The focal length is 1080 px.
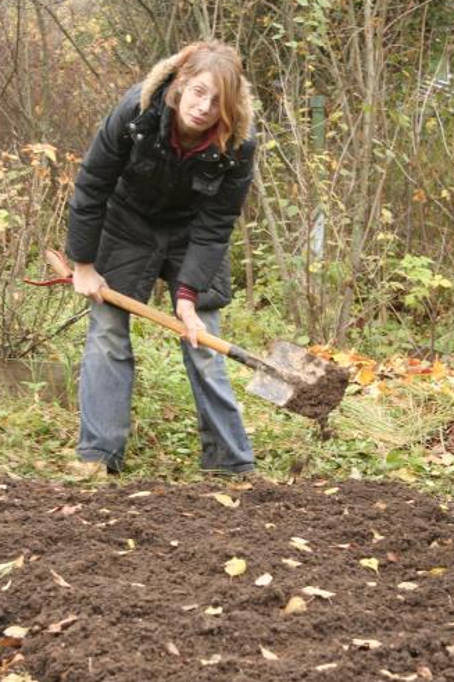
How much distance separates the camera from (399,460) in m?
5.16

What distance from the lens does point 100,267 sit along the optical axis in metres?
4.83

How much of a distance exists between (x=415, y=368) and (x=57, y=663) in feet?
14.0

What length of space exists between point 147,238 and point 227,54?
931 mm

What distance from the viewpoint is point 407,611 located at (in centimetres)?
324

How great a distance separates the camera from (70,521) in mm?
3868

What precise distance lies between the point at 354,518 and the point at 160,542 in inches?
31.0

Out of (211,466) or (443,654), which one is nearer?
(443,654)

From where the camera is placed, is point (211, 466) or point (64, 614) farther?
point (211, 466)

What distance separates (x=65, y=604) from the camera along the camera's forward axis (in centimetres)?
313

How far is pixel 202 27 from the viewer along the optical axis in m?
8.49

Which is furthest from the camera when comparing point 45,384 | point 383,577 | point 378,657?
point 45,384

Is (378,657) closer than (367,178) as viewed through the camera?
Yes

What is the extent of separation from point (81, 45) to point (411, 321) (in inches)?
173

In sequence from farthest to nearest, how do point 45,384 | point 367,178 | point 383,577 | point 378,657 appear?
point 367,178 → point 45,384 → point 383,577 → point 378,657

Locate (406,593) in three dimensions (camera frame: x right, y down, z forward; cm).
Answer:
(56, 79, 336)

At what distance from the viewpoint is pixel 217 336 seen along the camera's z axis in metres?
4.90

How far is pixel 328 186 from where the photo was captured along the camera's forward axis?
839cm

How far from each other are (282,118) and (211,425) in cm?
518

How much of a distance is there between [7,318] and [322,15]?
11.2 ft

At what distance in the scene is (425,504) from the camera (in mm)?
4299

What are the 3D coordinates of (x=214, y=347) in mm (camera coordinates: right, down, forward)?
(-53, 30, 4633)

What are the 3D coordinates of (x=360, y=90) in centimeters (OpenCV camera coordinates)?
(105, -198, 862)
